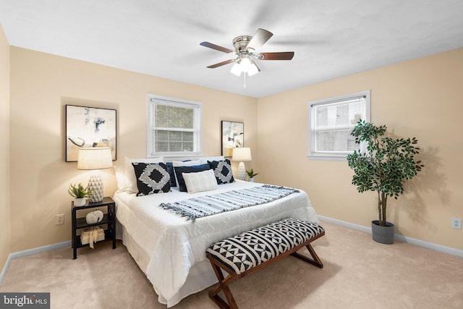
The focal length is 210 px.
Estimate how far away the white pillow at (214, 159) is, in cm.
387.4
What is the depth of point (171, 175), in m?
3.289
